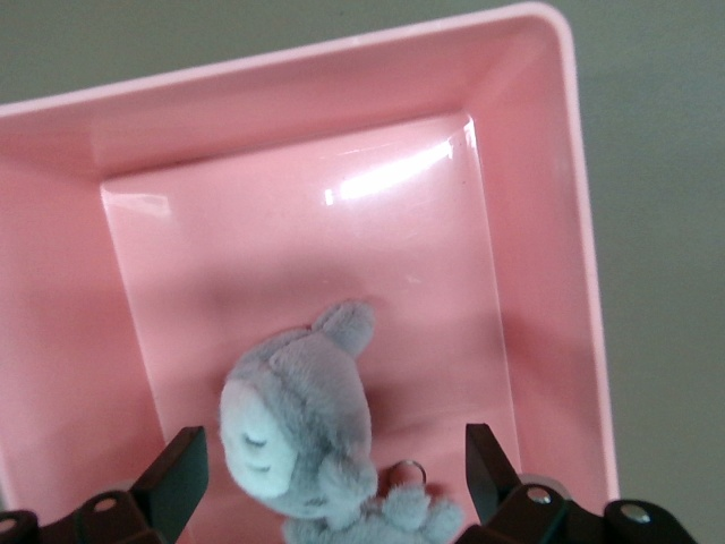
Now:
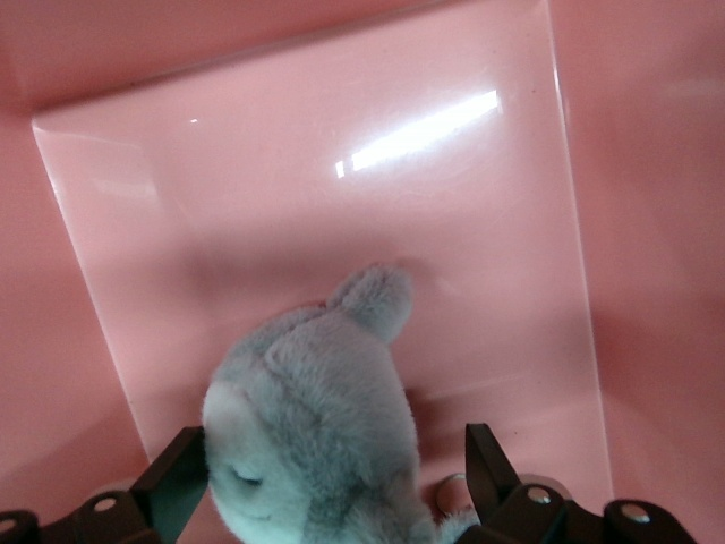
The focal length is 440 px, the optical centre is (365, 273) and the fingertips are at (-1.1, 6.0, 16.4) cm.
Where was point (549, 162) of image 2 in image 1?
[474, 228]
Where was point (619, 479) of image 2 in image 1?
[524, 450]
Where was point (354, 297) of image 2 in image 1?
[331, 323]
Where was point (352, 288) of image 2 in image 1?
[331, 317]
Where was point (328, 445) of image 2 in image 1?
[310, 418]
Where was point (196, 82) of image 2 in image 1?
[223, 162]
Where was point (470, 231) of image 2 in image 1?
[416, 276]
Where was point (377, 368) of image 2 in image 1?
[345, 372]
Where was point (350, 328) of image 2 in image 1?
[328, 344]
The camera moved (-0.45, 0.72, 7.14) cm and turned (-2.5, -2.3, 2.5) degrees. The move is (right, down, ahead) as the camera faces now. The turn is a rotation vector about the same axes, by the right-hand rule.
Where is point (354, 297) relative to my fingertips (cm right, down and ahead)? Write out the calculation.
Match in image 1: (331, 323)
Lens distortion: small
With the camera's turn undone = (331, 323) rotated by (2.5, 2.3, -2.5) degrees = (351, 305)
Parallax in y = 305 - 297 = 8 px, too small to triangulate
Depth ≈ 17.5 cm
Right of the camera = (x - centre x) · depth / focal length = (354 - 365) · 17.5 / 440 = -0.4 cm
Down from the camera = (y - centre y) · depth / focal length = (297 - 273) · 17.5 / 440 = 1.0 cm
Offset = (right, down, depth) - fingertips = (-0.4, 1.0, 17.5) - (-1.1, 6.0, 16.4) = (0.7, -5.0, 1.1) cm
Is that point where the fingertips would close? no
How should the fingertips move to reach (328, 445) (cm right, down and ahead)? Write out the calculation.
Match in image 1: (310, 418)
Lens distortion: small
With the camera's turn undone = (310, 418) rotated by (2.5, 2.3, -2.5) degrees = (334, 398)
Parallax in y = 398 - 445 = -47 px
Pixels from centre = 398 - 273 = 125 px
Depth = (focal length · move down - pixels from centre · move ahead) / parallax = (440 · 0.72 - 125 · 7.14) / (-47) = (316.8 - 892.5) / (-47) = -575.7 / (-47) = 12.2 cm
Right of the camera = (x - centre x) · depth / focal length = (328 - 365) · 12.2 / 440 = -1.0 cm
Down from the camera = (y - centre y) · depth / focal length = (445 - 273) · 12.2 / 440 = 4.8 cm
Offset = (right, down, depth) - fingertips = (-1.0, 4.8, 12.2) - (-1.1, 6.0, 16.4) = (0.1, -1.2, -4.2) cm
Is that point where the fingertips would close? maybe
